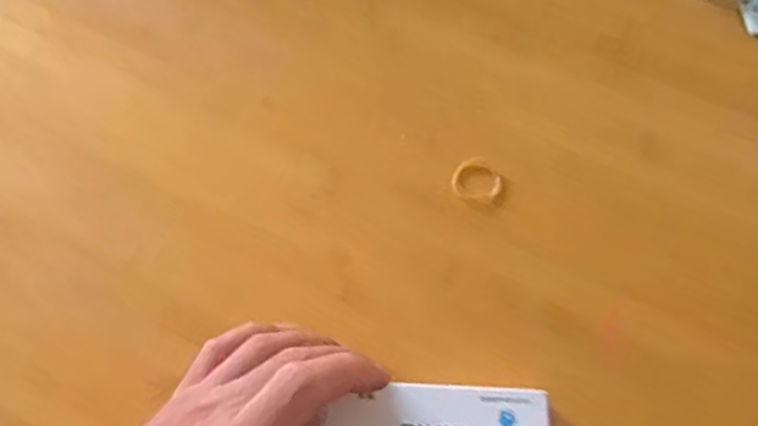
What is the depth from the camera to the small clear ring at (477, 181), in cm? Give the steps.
Edge pixels: (450, 181), (505, 181)
Actual span across the line of sight ≈ 3.3 cm
Span in pixels = 505 - 450 = 55 px
Focal length ≈ 710 px
Distance from the camera = focal length × actual span / span in pixels = 710 × 3.3 / 55 = 42.6 cm
